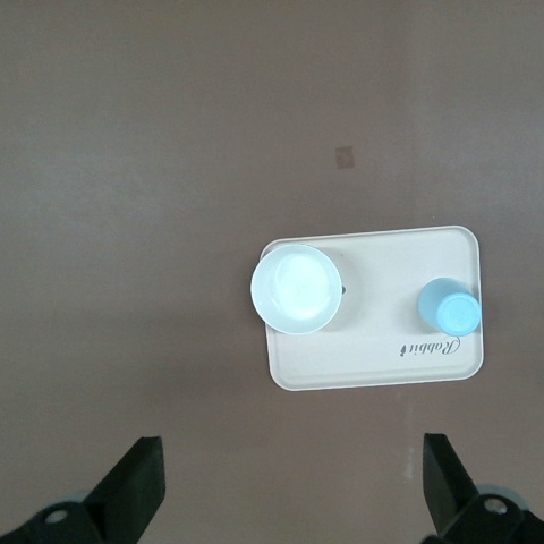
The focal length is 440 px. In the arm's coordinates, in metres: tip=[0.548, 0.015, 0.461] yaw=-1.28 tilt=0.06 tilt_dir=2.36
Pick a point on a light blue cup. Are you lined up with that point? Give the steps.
Light blue cup: pixel (449, 308)
Spot straight below the gripper: (332, 285)
Gap right in the picture ≈ 0.143 m
Gap up in the picture ≈ -0.024 m
Picture right, in the arm's axes = (cos(yaw), sin(yaw)) = (cos(-1.28), sin(-1.28)) = (0.287, -0.958)
Picture up, in the arm's axes = (-sin(yaw), cos(yaw)) = (0.958, 0.287)
Move = gap right * picture right + gap up * picture up = 0.143 * (0.287, -0.958) + (-0.024) * (0.958, 0.287) = (0.018, -0.144) m
Target = tip + move = (0.548, 0.015) + (0.018, -0.144) = (0.566, -0.129) m
Length of the move = sqrt(0.018^2 + (-0.144)^2) = 0.145 m
Lined up (within 0.02 m)? 0.145 >= 0.02, so no
